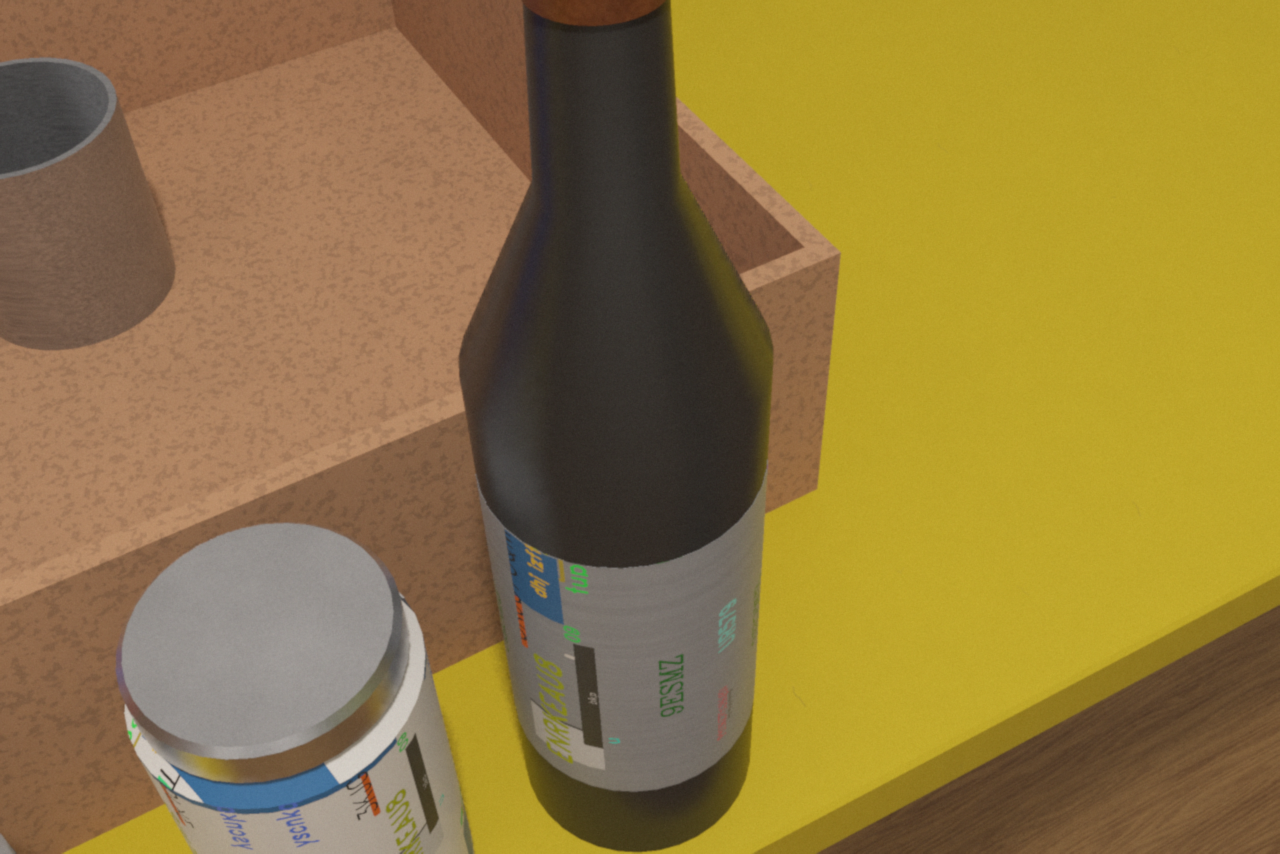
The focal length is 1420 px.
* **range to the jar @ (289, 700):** 33.4 cm.
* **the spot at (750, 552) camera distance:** 37.0 cm.
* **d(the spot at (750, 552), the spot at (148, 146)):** 47.3 cm.
